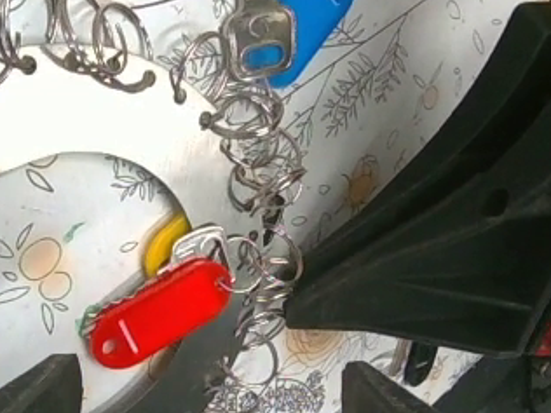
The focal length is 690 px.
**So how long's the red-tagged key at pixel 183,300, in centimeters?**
5.0 centimeters

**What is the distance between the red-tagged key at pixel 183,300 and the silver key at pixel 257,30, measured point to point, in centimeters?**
8.5 centimeters

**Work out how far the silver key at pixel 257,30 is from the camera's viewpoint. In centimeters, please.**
20.6 centimeters

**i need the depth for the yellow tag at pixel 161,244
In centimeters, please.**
21.1 centimeters

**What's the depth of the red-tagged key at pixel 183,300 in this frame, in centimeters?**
21.0 centimeters

